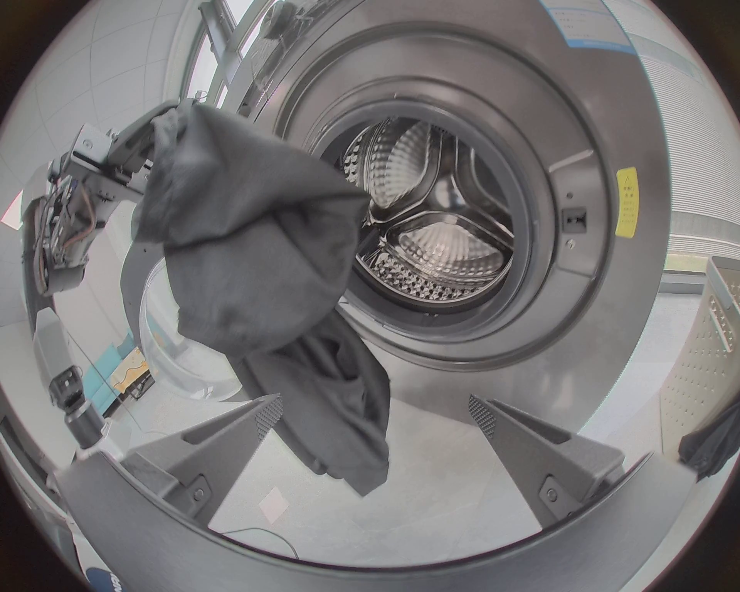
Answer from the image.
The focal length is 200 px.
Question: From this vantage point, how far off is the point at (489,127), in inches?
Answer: About 4.5 inches.

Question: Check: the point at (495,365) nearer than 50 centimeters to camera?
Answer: Yes.

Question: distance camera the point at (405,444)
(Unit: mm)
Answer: About 429 millimeters.

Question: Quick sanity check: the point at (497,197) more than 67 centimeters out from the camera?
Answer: No.

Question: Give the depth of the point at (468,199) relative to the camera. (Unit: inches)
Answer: About 15.3 inches.

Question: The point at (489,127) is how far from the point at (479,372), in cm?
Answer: About 30.4 centimeters.

